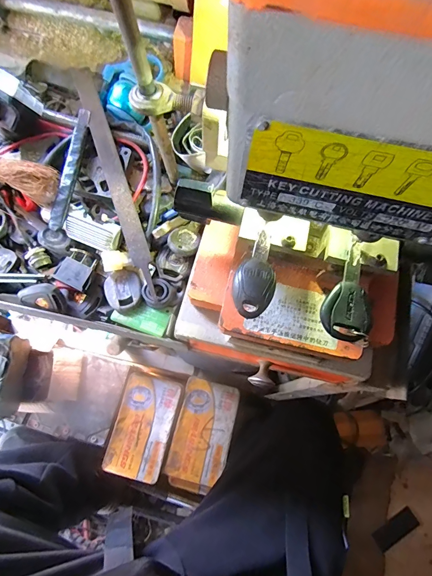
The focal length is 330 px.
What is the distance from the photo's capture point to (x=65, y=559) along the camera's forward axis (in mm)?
318

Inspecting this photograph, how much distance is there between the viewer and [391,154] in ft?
0.363

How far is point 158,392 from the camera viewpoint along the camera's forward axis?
1.896 ft

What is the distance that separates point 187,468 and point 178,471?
1.5 centimetres

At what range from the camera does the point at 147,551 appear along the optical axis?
0.377m

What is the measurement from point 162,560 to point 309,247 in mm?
385

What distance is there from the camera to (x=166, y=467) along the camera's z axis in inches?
21.33

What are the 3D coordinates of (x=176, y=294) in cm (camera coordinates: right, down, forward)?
(-3.6, 0.6, 29.2)

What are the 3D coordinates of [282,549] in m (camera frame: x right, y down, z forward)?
(0.085, 0.332, 0.406)

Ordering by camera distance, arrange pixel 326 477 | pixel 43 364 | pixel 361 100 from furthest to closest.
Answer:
pixel 43 364, pixel 326 477, pixel 361 100

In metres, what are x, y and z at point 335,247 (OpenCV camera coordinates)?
(0.073, -0.024, 0.204)

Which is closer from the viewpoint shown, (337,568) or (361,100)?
(361,100)

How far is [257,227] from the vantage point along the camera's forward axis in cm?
20.6

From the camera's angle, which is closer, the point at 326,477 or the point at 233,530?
the point at 233,530

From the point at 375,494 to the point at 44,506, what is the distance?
0.683 m

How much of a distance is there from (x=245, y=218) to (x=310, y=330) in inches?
3.49

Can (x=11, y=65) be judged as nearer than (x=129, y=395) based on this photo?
Yes

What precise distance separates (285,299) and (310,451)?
36.5 centimetres

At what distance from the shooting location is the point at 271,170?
0.426 ft

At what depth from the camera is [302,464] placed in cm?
47.9

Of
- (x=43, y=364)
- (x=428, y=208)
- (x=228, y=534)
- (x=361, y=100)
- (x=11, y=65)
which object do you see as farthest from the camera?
(x=43, y=364)

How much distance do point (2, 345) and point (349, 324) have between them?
54.0cm

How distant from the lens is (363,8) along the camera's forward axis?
6.8 cm
